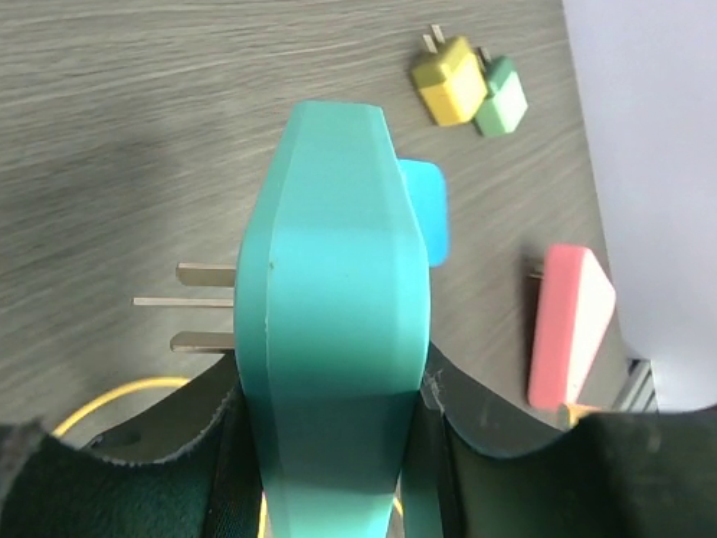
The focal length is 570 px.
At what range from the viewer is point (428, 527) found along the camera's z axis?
9.0 centimetres

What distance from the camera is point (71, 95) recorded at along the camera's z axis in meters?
0.208

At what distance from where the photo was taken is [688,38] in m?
0.528

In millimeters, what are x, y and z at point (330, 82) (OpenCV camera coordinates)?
(-16, -102, 308)

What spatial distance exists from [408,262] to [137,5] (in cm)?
20.0

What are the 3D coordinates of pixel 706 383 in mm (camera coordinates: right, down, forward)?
(410, 135, 669)

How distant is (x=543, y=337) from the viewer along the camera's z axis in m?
0.450

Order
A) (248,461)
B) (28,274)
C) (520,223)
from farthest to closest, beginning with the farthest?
(520,223), (28,274), (248,461)

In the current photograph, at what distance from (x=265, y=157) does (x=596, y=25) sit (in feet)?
1.495

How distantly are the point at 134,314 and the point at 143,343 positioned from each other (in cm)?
1.2

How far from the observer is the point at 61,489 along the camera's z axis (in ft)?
0.133

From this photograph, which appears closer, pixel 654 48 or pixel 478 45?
pixel 478 45

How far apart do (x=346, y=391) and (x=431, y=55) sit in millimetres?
307

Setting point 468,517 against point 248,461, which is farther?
point 248,461

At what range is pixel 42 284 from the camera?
200 mm

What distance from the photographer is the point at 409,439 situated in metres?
0.109

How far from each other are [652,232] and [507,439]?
633mm

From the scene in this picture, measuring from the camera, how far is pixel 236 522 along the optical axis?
0.092 metres

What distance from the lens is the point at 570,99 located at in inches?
21.59

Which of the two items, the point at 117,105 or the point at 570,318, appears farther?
the point at 570,318

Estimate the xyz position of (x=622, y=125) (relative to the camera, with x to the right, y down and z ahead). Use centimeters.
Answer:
(27.8, -15.1, 59.3)

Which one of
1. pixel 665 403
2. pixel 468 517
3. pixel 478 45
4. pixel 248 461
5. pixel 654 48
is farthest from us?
pixel 665 403

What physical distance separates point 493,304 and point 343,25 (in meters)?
0.228
